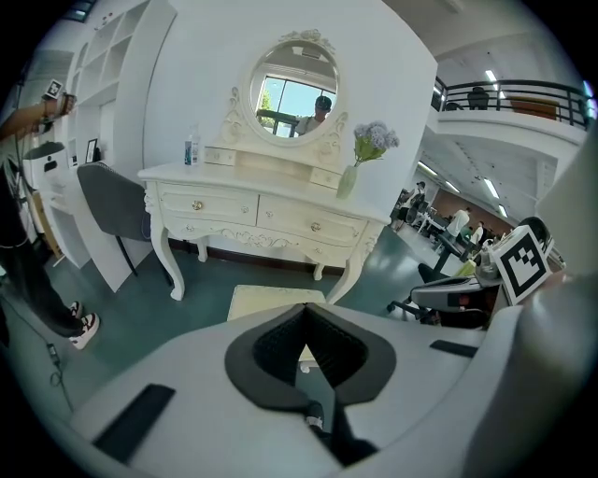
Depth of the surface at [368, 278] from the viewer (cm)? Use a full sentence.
The z-distance from the camera to the surface at [368, 278] is 132.9 centimetres.

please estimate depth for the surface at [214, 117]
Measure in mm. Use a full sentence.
From where the picture was taken, the surface at [214, 117] is about 552 millimetres away.

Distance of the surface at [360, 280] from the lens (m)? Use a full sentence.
Relative to the camera, the surface at [360, 280] sits at a depth of 1.274 metres.

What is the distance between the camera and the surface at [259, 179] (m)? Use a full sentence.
From the viewpoint of this photo, the surface at [259, 179] is 0.476 metres away.

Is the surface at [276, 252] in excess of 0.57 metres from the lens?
Yes.

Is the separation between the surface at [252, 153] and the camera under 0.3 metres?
No.

